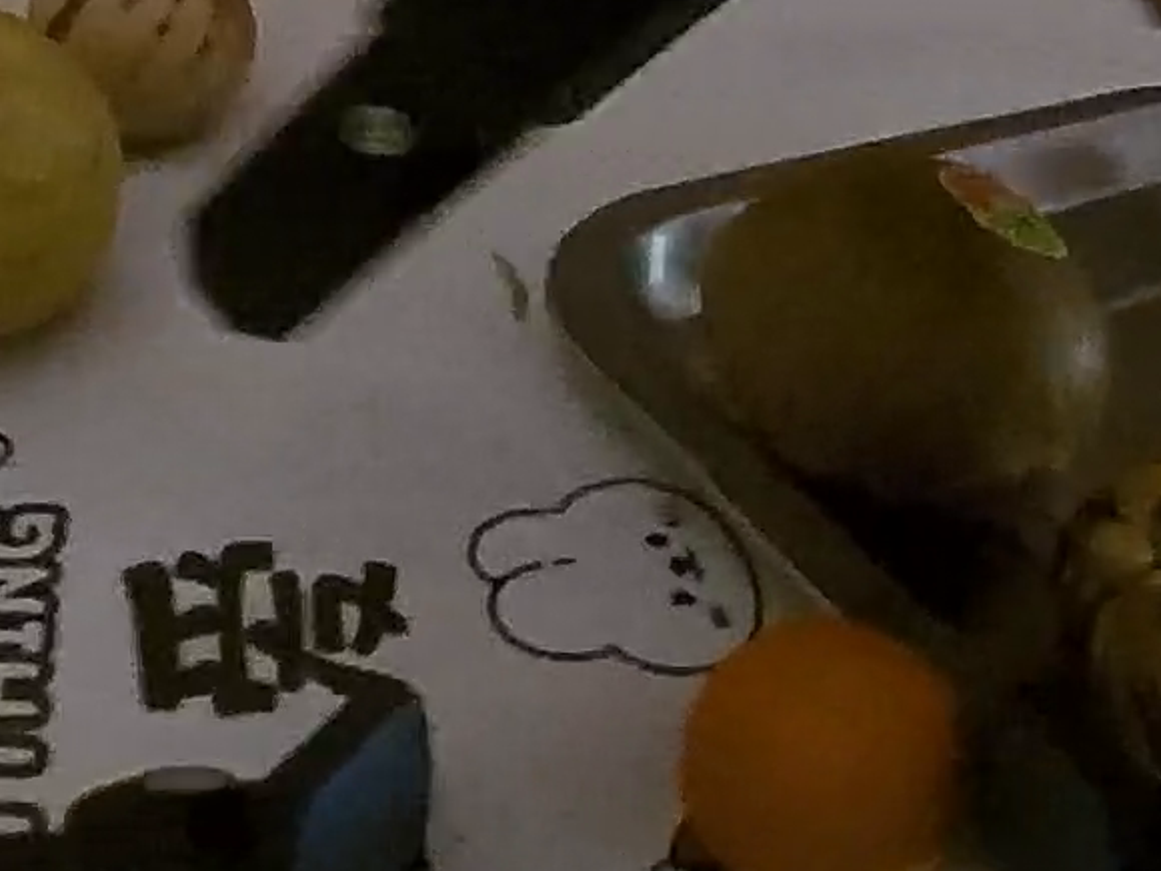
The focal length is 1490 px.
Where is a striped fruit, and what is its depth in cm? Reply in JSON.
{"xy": [147, 19], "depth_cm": 26.0}
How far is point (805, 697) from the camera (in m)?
0.156
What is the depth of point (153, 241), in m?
0.256
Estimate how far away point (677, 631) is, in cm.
19.8
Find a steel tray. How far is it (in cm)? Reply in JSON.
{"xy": [607, 247], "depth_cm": 25.5}
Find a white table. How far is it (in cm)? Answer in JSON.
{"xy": [287, 485], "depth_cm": 21.0}
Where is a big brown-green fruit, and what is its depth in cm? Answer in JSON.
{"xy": [899, 345], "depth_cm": 19.7}
